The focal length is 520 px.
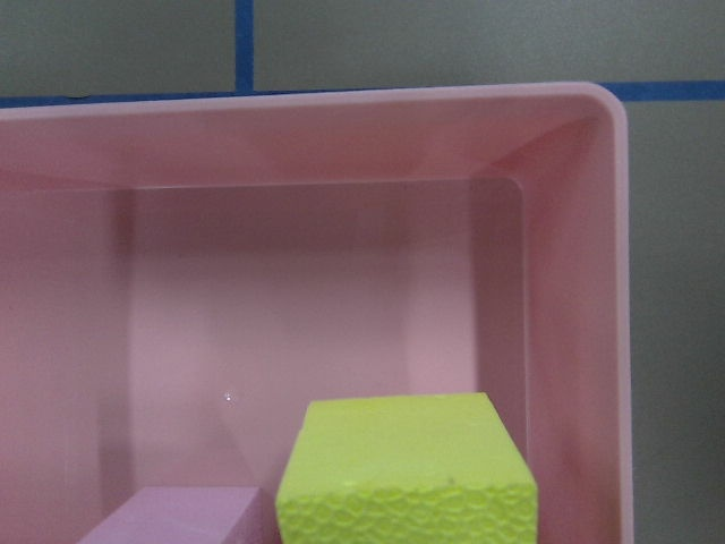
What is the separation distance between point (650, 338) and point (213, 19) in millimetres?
284

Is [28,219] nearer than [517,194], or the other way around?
[517,194]

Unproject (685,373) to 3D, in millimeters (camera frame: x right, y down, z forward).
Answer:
(163, 52, 262)

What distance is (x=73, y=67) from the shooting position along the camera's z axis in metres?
0.289

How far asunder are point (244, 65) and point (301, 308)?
13.5 cm

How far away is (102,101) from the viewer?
11.34 inches

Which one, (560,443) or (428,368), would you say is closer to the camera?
(560,443)

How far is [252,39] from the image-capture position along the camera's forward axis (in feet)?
0.924

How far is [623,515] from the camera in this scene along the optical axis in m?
0.167

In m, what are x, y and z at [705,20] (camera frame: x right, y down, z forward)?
(0.174, -0.126, 0.263)

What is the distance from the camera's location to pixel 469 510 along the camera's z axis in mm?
146

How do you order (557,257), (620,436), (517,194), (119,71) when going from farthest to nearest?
(119,71), (517,194), (557,257), (620,436)

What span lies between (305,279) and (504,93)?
145 mm

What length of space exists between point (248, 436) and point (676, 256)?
0.239 meters

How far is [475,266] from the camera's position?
269 millimetres

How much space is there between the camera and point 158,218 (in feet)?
0.925

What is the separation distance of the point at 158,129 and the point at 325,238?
4.10 inches

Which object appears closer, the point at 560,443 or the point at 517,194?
the point at 560,443

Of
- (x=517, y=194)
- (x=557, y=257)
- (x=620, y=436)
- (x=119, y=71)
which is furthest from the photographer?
(x=119, y=71)

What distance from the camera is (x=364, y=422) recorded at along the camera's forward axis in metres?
0.184

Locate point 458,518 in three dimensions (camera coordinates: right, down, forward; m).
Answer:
(0.027, 0.070, 0.147)

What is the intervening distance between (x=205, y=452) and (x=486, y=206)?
19.7 cm

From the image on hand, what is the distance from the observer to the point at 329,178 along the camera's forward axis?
0.270 meters
